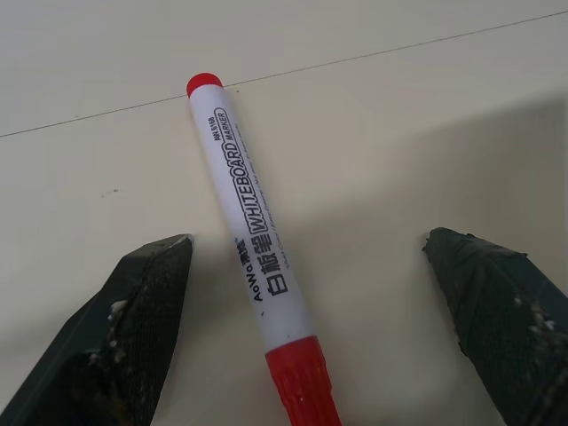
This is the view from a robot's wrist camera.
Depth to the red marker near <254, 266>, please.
Approx. 0.092m

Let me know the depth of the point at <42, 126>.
Approx. 0.125m

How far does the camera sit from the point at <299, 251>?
Approx. 0.106m

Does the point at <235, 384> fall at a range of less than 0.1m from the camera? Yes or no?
Yes

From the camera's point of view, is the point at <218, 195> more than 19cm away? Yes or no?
No

